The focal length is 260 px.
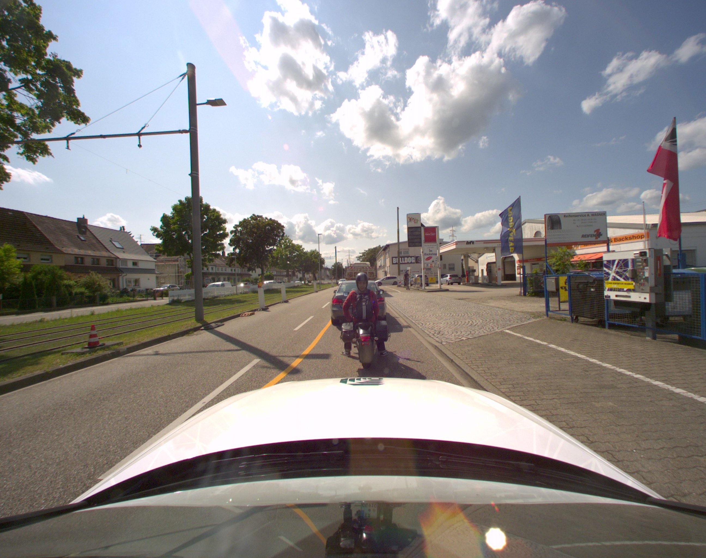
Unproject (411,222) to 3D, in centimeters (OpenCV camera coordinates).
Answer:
(516, -523, 2546)

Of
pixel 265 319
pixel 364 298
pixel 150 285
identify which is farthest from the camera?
pixel 150 285

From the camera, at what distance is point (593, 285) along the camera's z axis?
6.67 meters

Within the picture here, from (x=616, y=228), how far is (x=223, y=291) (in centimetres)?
3812

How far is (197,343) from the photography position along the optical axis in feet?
23.0

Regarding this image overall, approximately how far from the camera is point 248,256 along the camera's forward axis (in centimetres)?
3787

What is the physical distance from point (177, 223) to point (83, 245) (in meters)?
20.1

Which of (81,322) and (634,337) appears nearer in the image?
(634,337)

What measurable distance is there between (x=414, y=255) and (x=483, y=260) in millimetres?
12263

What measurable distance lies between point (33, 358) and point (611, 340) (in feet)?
40.1

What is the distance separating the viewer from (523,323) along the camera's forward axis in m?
7.35

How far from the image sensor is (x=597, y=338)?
5.34 meters

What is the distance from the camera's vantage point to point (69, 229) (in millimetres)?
34071

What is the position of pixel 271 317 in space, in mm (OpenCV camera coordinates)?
(-3668, 1683, 11176)

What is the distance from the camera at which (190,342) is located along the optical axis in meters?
7.11

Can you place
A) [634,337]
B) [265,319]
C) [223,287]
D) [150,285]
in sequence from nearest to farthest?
[634,337], [265,319], [223,287], [150,285]

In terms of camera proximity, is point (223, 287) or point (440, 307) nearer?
point (440, 307)

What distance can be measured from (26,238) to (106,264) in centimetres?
790

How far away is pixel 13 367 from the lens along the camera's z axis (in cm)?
515

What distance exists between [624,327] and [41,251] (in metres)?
45.5

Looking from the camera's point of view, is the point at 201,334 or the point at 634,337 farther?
the point at 201,334

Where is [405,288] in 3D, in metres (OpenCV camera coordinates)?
(5.26, 1.27, 29.50)

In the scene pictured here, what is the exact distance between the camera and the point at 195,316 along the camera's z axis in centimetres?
1267
